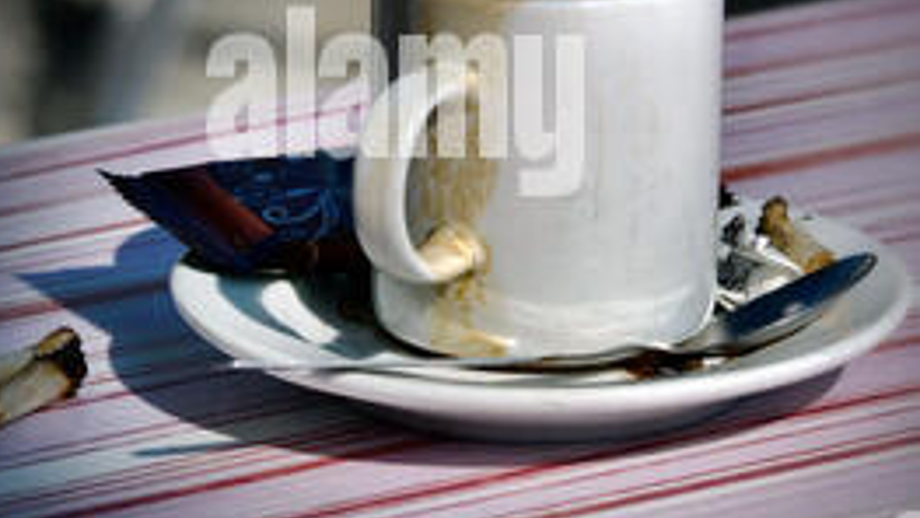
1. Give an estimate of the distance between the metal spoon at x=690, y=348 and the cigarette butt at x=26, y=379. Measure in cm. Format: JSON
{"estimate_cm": 12.8}
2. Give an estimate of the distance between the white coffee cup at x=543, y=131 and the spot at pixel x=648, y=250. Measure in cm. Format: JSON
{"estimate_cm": 3.2}
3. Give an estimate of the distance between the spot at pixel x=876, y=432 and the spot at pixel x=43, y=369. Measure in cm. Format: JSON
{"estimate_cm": 15.8}
